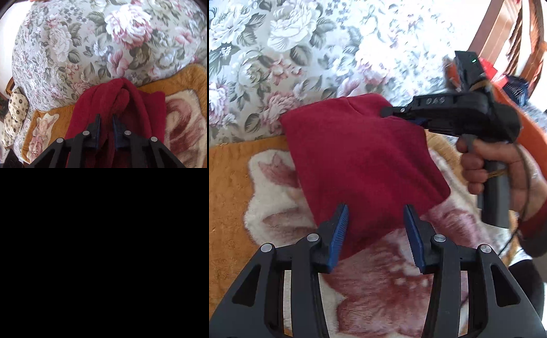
The estimated distance from the surface at <89, 138> to the red garment near <111, 95> is 7.4 centimeters.
The estimated distance from the surface at <116, 137> to the surface at <80, 64> is 23.0 centimeters.
The estimated distance from the surface at <83, 41> to the surface at <128, 132> is 24.8 centimeters.
The estimated distance from the surface at <164, 99> to the surface at <86, 64> is 21.9 centimeters.
Of the red garment near <111, 95> and the surface at <83, 41>, nearest the camera position is the red garment near <111, 95>.
In this photo, of the surface at <86, 64> and the surface at <116, 137>, the more distant one is the surface at <86, 64>.
Looking through the camera, the surface at <128, 132> is about 7.3 centimeters away.
From the camera's viewpoint, the farther of the surface at <164, 99> and the surface at <80, 64> is the surface at <80, 64>.
